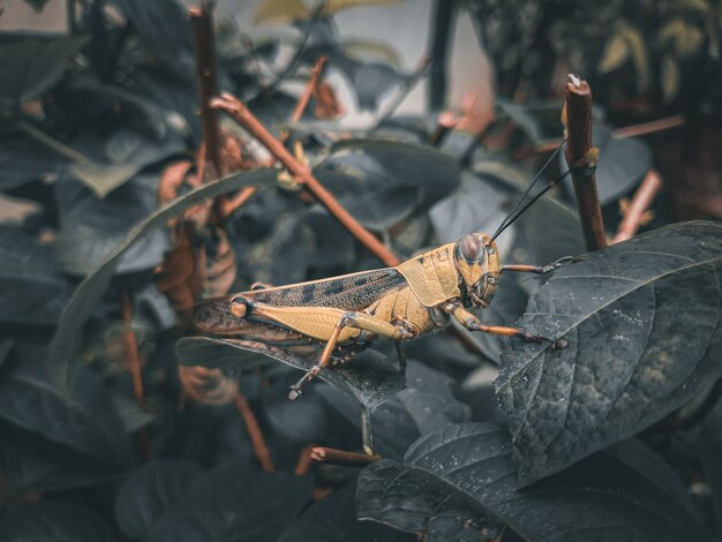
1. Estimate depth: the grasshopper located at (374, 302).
Judging by eye, the grasshopper located at (374, 302) is 18.3 cm from the camera.
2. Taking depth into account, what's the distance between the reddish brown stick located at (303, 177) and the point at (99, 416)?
A string stretched from the reddish brown stick located at (303, 177) to the point at (99, 416) would measure 7.9 cm.
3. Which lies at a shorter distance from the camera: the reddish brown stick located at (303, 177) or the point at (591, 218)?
Of the reddish brown stick located at (303, 177) and the point at (591, 218), the lower depth value goes to the point at (591, 218).
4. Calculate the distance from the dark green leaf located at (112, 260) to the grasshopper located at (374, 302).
As the crow flies, the dark green leaf located at (112, 260) to the grasshopper located at (374, 302) is 5.6 cm.
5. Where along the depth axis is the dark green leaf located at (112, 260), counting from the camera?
From where the picture was taken, the dark green leaf located at (112, 260) is about 15.5 cm away.
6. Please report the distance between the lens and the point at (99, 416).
Measured from the camera, the point at (99, 416) is 20.7 cm away.
